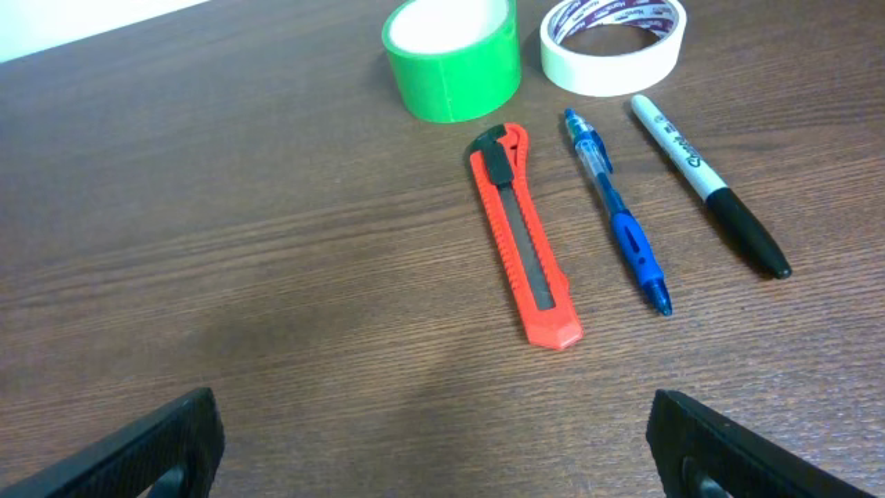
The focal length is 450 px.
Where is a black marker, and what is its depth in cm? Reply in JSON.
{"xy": [741, 226], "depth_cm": 20.8}
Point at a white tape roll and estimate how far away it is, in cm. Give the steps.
Position in the image: (598, 76)
Edge pixels: (541, 48), (679, 48)
Apparent size = 679 − 541 = 138 px
Physical size ≈ 8.6 cm
Distance from the camera = focal length × physical size / apparent size = 450 × 8.6 / 138 = 28.0 cm
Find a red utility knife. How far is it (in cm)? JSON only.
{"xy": [499, 150], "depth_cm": 26.7}
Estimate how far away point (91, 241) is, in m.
0.323
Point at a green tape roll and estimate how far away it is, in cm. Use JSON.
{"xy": [450, 36], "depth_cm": 33.9}
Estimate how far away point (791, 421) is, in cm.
16.9
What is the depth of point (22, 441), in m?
0.238
